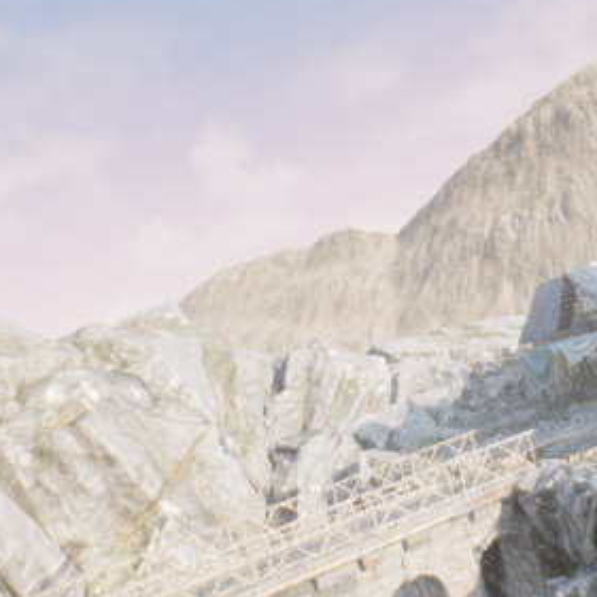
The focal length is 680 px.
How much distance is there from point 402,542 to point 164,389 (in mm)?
22441

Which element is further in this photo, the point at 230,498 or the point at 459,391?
the point at 459,391

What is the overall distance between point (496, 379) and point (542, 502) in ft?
79.2

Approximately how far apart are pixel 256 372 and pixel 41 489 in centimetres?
1529

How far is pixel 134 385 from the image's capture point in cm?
3969

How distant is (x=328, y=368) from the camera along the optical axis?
43.6 m

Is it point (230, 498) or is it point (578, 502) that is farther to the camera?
point (230, 498)

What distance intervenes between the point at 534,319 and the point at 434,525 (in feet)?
72.9

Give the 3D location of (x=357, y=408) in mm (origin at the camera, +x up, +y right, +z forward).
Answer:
(-6312, 3832, 41287)

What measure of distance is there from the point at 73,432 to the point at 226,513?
8449 mm

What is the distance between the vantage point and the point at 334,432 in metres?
39.5

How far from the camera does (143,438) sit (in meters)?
37.0

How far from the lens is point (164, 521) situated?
113 feet

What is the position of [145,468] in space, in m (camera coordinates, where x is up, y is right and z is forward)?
(-7.92, -6.99, 35.79)

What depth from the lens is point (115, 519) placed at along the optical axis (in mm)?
34237

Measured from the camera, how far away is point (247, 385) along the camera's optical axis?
44357 mm

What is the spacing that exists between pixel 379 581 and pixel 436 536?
6.76 ft

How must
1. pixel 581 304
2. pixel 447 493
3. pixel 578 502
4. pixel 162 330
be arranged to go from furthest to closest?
pixel 162 330 → pixel 581 304 → pixel 447 493 → pixel 578 502

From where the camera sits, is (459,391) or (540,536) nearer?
(540,536)

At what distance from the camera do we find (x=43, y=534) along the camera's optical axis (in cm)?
3167

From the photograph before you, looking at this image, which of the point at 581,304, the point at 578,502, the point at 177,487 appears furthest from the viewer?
the point at 177,487

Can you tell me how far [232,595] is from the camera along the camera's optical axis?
63.5 ft

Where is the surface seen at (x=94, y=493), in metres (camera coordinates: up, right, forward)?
(-8.63, -8.92, 34.42)
